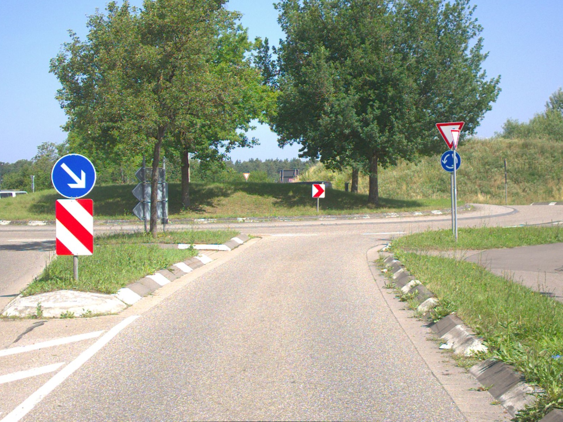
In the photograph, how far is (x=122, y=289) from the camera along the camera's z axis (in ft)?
51.4

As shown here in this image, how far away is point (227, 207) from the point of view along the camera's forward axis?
1835 inches

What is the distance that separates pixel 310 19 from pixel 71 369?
3979 centimetres

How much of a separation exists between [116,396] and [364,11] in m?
42.2

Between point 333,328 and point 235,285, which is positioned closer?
point 333,328

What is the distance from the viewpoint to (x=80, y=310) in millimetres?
14157

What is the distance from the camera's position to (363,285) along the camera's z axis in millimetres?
18942

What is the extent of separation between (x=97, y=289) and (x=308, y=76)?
116ft

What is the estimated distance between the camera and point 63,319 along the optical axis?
13.9m

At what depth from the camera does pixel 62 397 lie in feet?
28.5

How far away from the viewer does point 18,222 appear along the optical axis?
4402 cm

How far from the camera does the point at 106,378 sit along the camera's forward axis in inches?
379

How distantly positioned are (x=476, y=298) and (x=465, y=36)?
34.4 meters

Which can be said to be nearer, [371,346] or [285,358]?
[285,358]

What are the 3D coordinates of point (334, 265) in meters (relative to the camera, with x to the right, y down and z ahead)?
(1.07, 1.09, 24.25)

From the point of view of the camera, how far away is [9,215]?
44.9 m

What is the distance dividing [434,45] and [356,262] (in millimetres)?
23630

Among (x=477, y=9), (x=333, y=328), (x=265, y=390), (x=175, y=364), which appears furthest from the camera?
(x=477, y=9)

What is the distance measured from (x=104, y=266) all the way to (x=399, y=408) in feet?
36.9

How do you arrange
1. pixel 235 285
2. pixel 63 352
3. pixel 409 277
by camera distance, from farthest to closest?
pixel 409 277, pixel 235 285, pixel 63 352

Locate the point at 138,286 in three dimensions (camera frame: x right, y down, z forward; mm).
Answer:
(-1979, 1035, 16710)

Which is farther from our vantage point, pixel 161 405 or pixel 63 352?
pixel 63 352

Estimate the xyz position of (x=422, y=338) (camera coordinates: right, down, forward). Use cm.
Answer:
(145, 130, 1239)
